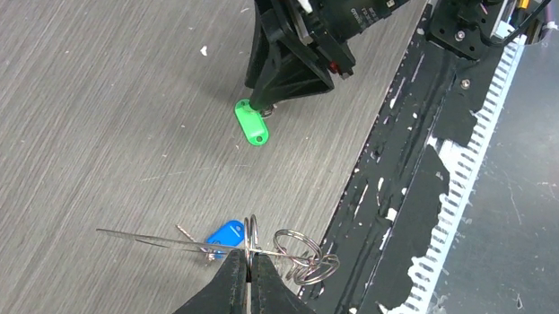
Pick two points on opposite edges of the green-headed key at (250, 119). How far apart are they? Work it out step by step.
True size ≈ 5.0 cm
Opposite edges: (240, 99), (263, 144)
Size in the image = sqrt((263 - 240)^2 + (144 - 99)^2) = 51 px
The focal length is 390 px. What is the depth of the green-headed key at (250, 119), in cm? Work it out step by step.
Depth = focal length * true size / size in the image = 390 * 5.0 / 51 = 38.2 cm
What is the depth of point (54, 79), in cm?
36.5
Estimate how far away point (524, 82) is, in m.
0.448
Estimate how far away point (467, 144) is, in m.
0.422
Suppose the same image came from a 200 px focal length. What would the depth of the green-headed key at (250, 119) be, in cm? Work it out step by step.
Depth = focal length * true size / size in the image = 200 * 5.0 / 51 = 19.6 cm
